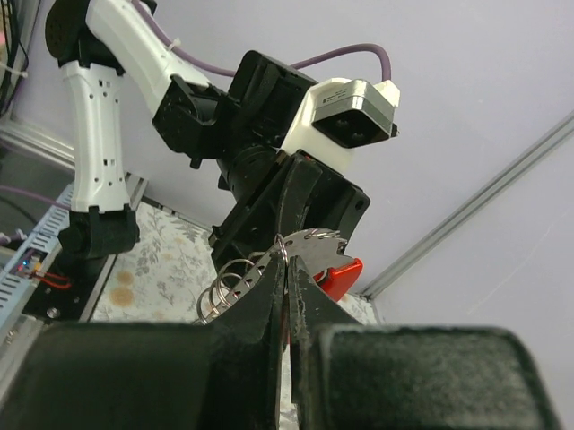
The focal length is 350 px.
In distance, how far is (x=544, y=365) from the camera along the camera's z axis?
650 mm

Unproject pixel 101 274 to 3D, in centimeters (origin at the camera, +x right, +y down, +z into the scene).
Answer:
(-31.2, 9.2, 57.7)

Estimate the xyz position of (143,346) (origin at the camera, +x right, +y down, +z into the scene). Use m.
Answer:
(-0.014, 0.012, 0.033)

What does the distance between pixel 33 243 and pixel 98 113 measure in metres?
0.250

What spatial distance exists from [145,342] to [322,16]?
719 mm

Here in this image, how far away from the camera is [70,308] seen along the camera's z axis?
50.8 cm

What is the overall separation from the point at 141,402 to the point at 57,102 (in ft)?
2.734

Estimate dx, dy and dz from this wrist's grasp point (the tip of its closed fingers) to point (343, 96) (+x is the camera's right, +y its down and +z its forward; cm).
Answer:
(3.5, -9.6, 7.1)

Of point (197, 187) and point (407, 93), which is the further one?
point (197, 187)

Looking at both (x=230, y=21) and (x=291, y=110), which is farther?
(x=230, y=21)

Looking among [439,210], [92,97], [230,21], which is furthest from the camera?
[439,210]

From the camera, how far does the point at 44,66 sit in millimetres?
646

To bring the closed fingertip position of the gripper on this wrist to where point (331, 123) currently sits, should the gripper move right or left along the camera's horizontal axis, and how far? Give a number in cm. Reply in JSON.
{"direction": "right", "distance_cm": 2.8}

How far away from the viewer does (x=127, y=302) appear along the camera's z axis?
0.577 metres

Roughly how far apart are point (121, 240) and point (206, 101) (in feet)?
0.880

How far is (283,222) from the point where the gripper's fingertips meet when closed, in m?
0.074

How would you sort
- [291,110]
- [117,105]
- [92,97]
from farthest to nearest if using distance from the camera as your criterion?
1. [117,105]
2. [92,97]
3. [291,110]

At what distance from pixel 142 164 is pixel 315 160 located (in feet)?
2.165

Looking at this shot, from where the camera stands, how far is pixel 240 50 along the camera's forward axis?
2.183 feet

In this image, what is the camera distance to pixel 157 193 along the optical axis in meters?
0.845

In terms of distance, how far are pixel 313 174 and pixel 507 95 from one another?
0.733 m

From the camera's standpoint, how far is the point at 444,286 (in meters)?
0.905

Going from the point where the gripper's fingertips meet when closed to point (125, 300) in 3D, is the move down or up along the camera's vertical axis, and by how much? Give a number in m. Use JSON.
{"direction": "down", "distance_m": 0.116}

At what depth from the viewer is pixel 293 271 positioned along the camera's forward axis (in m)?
0.122

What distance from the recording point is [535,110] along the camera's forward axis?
2.554 ft

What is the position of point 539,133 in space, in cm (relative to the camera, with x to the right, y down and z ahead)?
(58.3, -20.2, 81.2)

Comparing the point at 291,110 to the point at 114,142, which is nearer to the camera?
the point at 291,110
